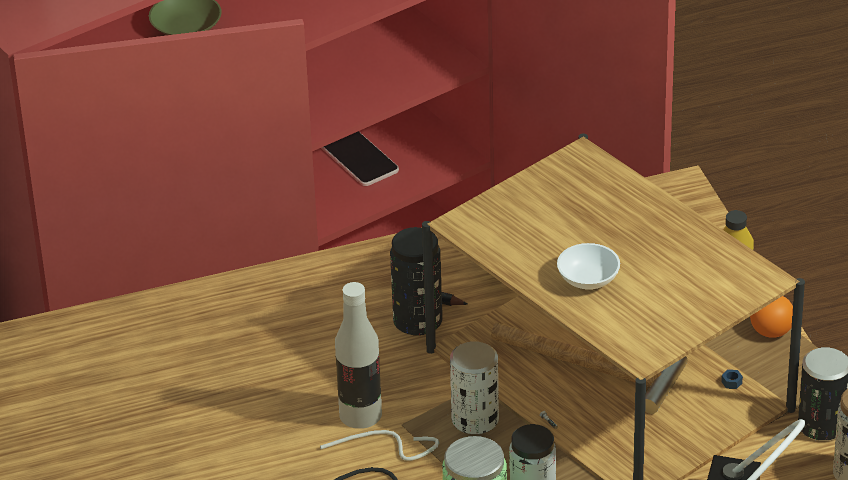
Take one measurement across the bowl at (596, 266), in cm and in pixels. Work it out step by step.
Physical size ≈ 8.2 cm
Edges: (558, 266), (619, 266)
Size in pixels = 619 - 558 = 61 px
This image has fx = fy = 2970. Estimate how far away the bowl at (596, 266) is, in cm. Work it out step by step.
Distance = focal length · physical size / size in pixels = 2970 · 8.2 / 61 = 399.2 cm
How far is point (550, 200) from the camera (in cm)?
414.7
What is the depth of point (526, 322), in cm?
429.6
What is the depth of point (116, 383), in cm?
423.1
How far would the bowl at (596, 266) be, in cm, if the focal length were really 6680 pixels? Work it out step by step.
Distance = focal length · physical size / size in pixels = 6680 · 8.2 / 61 = 898.0 cm
